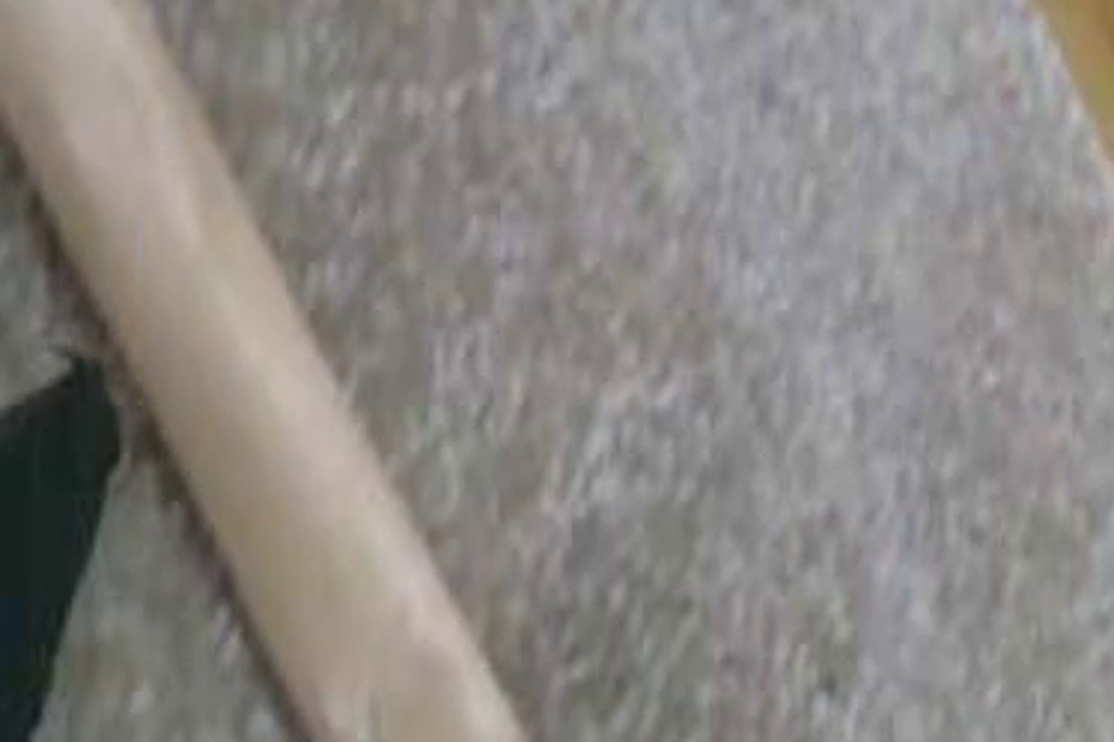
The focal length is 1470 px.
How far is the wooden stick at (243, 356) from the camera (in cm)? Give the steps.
Actual size ≈ 1.6 cm
Opposite edges: (149, 404), (304, 326)
Apparent size = √((304 - 149)² + (404 - 326)²) = 174 px
Depth = focal length × actual size / apparent size = 1470 × 1.6 / 174 = 13.5 cm
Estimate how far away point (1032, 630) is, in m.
0.252
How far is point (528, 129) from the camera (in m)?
0.202
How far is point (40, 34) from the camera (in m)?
0.136
